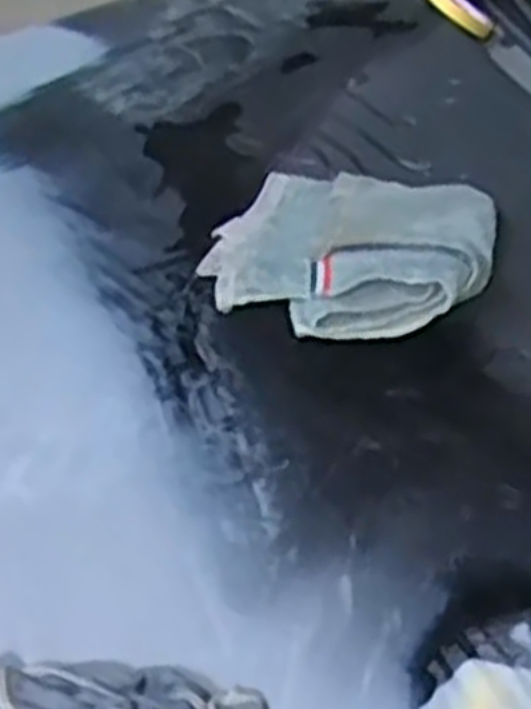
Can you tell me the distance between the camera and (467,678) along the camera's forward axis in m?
0.647

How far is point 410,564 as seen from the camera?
2.306ft

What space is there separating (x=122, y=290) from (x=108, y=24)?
1.924 ft

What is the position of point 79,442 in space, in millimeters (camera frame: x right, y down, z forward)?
(-140, 67, 812)

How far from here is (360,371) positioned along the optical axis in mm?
831

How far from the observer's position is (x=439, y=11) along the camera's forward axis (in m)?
1.281

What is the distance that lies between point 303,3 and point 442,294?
2.109 ft

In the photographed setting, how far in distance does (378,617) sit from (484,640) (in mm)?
70

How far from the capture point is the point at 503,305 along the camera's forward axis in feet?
2.776

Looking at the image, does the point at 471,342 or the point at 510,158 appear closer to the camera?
the point at 471,342

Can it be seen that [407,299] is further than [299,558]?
Yes

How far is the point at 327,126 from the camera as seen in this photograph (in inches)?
42.27

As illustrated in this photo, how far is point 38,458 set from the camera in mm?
808

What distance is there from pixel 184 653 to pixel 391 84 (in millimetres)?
680

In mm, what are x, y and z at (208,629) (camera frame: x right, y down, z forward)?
(-37, 179, 691)

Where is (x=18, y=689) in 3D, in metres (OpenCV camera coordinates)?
(-0.155, 0.211, 0.675)

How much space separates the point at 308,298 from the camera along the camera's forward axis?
0.870 m

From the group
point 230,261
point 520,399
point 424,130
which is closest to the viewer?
point 520,399

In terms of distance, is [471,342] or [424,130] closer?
[471,342]

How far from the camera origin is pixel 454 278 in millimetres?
819

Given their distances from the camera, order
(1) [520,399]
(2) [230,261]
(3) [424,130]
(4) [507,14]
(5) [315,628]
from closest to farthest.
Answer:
(5) [315,628]
(1) [520,399]
(2) [230,261]
(3) [424,130]
(4) [507,14]

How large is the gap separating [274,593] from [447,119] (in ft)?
1.877

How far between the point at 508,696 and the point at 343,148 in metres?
0.586
